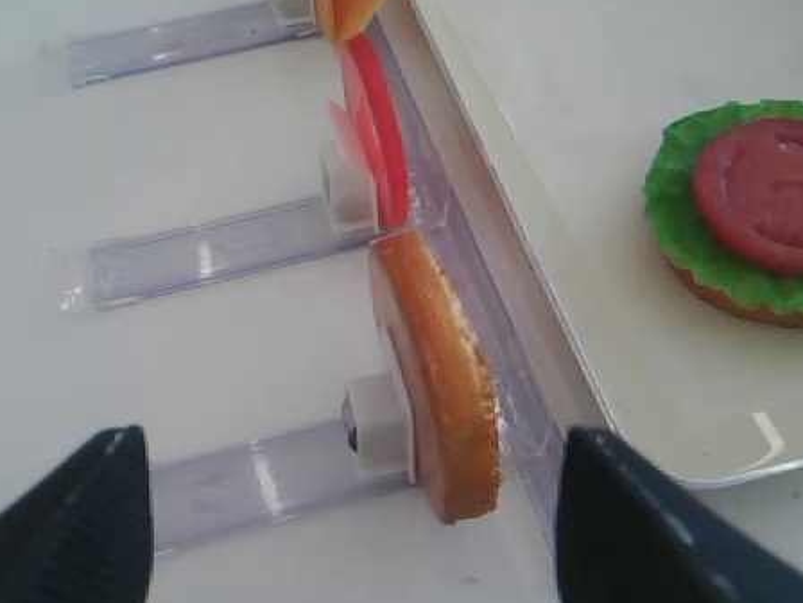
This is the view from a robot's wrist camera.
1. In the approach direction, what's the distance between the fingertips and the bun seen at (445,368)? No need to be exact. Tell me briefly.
Approximately 118 mm.
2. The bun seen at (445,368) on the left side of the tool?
nope
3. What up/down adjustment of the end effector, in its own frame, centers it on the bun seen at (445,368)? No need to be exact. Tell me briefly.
Shift 49 mm down.
